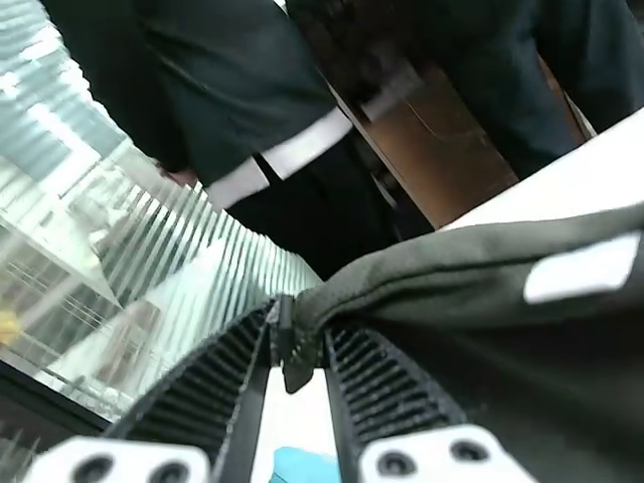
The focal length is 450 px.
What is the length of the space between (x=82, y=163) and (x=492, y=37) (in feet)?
2.87

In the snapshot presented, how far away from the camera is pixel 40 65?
1.07 m

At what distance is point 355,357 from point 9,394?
596 mm

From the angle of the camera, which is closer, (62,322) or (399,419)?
(399,419)

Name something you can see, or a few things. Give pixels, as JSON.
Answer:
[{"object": "black shirt", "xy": [484, 331]}]

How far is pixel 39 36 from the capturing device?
1118mm

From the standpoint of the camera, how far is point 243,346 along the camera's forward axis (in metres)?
0.11

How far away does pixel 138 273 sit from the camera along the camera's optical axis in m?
0.97

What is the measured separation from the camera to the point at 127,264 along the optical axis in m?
0.96

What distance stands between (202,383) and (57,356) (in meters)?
0.75

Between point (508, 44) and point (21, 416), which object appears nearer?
point (21, 416)

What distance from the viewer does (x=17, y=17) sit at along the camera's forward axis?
108.3 centimetres

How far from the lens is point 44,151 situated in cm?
93.9

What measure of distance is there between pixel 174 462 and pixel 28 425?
2.046ft

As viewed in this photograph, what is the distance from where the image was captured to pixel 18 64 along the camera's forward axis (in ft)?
3.31

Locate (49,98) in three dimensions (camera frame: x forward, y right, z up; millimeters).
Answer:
(1035, -618, 325)

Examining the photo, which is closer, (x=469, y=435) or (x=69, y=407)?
(x=469, y=435)

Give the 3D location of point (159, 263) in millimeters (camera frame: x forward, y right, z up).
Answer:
(1037, -370, -50)
